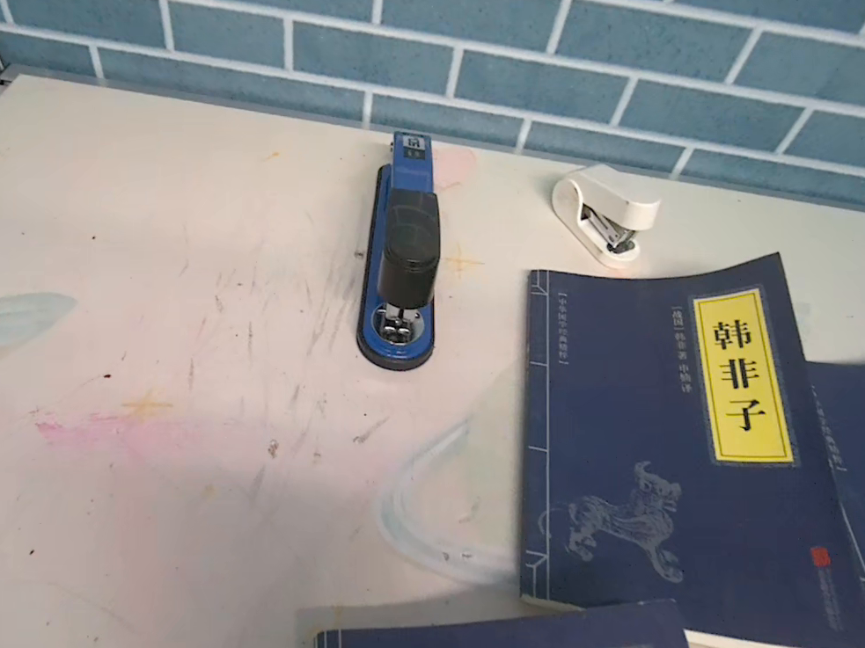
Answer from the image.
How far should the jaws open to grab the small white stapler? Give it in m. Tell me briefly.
Just about 0.061 m.
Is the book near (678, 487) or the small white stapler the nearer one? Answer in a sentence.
The book is in front.
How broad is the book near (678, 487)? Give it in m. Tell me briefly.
0.130 m, roughly.
